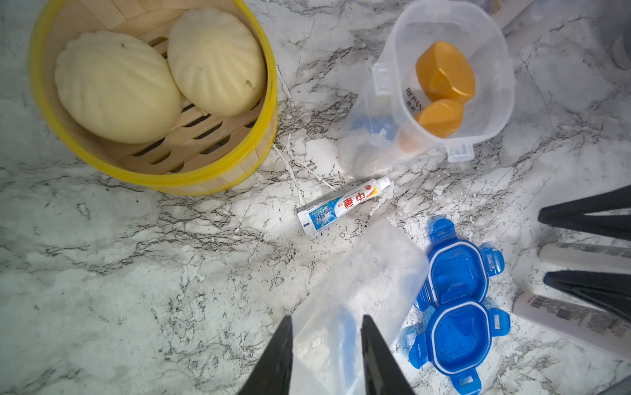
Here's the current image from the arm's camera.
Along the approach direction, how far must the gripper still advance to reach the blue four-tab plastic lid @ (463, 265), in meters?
0.140 meters.

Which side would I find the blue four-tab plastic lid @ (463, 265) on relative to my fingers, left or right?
Right.

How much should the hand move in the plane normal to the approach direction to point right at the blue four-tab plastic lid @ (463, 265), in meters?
Right by 0.168 meters, then down by 0.094 meters.

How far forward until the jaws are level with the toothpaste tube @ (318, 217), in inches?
5.3 inches.

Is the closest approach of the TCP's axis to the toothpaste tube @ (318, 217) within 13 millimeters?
Nope.

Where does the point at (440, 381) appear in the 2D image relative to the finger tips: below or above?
Below.

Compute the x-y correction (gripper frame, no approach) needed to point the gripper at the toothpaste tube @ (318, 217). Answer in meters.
Left by 0.004 meters, then down by 0.030 meters.

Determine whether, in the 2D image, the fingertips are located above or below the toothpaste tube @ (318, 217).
Below.

